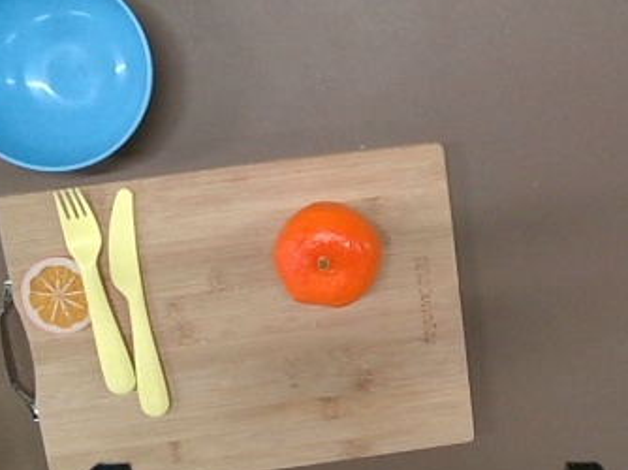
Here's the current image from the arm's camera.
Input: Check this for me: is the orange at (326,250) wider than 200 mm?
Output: no
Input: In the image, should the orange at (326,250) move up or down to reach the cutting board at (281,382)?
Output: down
